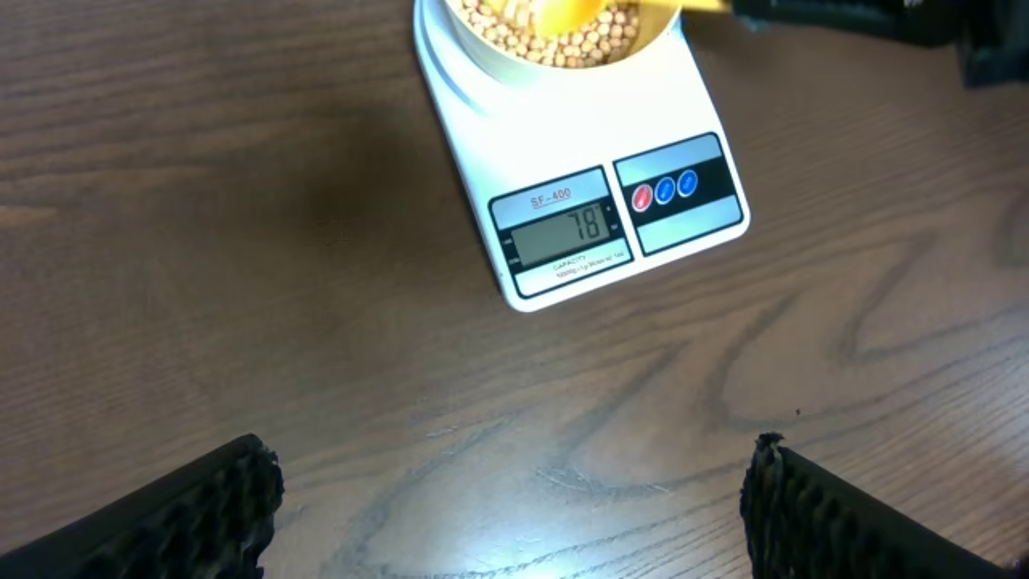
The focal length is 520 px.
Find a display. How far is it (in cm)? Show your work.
Pixel: (573, 230)
Opposite edges: (516, 249), (603, 219)
Size in pixels = √((603 − 516)² + (249 − 219)²) = 92 px
True size ≈ 5.0 cm
Distance = focal length × true size ÷ size in pixels = 520 × 5.0 ÷ 92 = 28.3 cm
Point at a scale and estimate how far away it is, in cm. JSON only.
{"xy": [595, 158], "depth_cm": 28.2}
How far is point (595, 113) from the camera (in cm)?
28.5
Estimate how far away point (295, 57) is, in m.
0.288
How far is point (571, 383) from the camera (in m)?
0.284
